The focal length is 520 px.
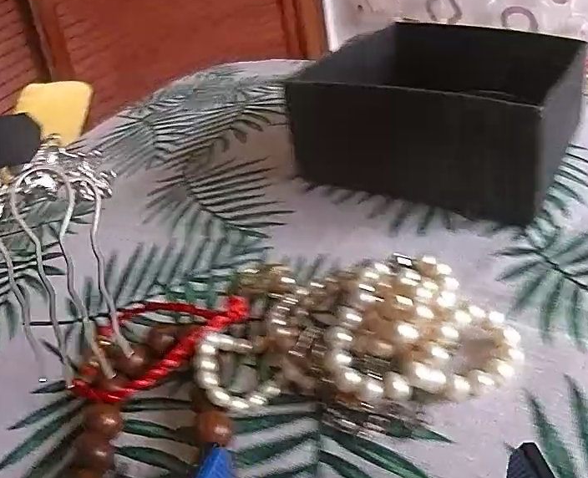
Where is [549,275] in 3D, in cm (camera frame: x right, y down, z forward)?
(9.9, 1.2, 18.3)

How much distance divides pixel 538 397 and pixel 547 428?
1.2cm

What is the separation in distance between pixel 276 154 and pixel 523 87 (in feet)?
0.516

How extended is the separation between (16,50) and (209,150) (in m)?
0.735

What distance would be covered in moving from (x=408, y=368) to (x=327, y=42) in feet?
8.228

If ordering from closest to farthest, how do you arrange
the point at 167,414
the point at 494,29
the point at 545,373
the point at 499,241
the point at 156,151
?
1. the point at 545,373
2. the point at 167,414
3. the point at 499,241
4. the point at 494,29
5. the point at 156,151

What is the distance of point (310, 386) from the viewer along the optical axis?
15.9 centimetres

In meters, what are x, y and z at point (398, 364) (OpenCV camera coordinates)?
(0.031, 0.037, 0.147)

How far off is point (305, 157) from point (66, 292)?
0.140m

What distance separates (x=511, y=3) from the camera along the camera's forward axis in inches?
71.31

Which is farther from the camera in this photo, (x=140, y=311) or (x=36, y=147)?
(x=140, y=311)

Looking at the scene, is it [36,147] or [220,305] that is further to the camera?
[220,305]

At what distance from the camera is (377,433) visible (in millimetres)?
144

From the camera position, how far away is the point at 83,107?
68.5cm

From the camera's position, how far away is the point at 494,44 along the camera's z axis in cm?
28.5

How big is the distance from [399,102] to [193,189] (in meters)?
0.137

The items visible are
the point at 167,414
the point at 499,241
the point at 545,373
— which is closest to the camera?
the point at 545,373

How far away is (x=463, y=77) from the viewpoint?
1.008ft

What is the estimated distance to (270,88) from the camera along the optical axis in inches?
16.61

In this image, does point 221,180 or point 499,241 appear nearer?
point 499,241

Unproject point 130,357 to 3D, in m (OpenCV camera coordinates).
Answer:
(-0.063, 0.042, 0.184)

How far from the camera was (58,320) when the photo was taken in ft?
0.740

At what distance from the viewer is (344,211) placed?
0.244 metres
